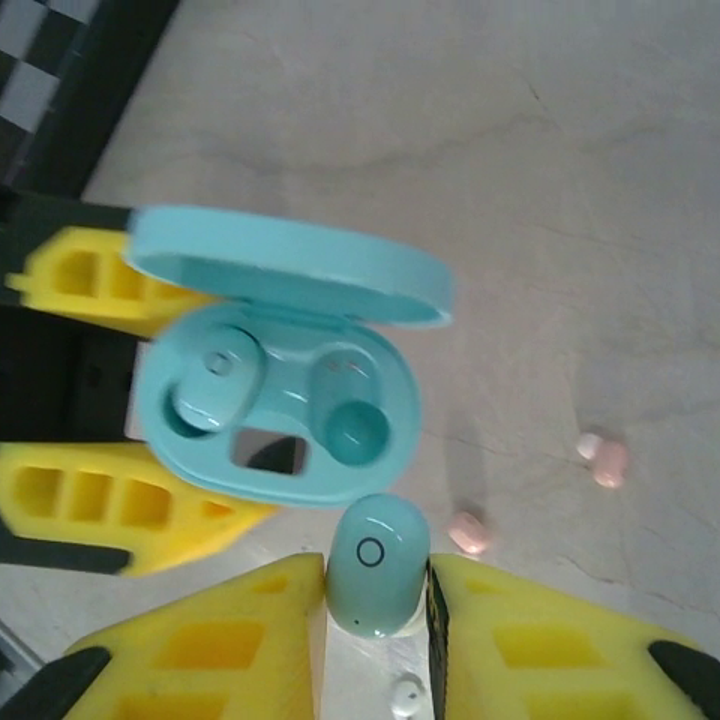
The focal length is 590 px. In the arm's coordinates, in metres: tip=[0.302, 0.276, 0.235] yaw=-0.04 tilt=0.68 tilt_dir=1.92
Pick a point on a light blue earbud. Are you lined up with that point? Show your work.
Light blue earbud: pixel (381, 540)
Spot straight below the gripper: (375, 584)
Offset right in the picture ≈ 0.002 m
Offset up in the picture ≈ 0.007 m
Picture right, in the arm's axes = (cos(yaw), sin(yaw)) = (cos(-0.04), sin(-0.04)) = (0.999, -0.040)
Picture up, in the arm's axes = (-sin(yaw), cos(yaw)) = (0.040, 0.999)
Move = offset right × picture right + offset up × picture up = 0.002 × (0.999, -0.040) + 0.007 × (0.040, 0.999) = (0.002, 0.007) m
Target = tip + move = (0.302, 0.276) + (0.002, 0.007) = (0.304, 0.283) m
Distance to move = √(0.002² + 0.007²) = 0.007 m
Lined up (within 0.02 m)? 0.007 < 0.02, so yes
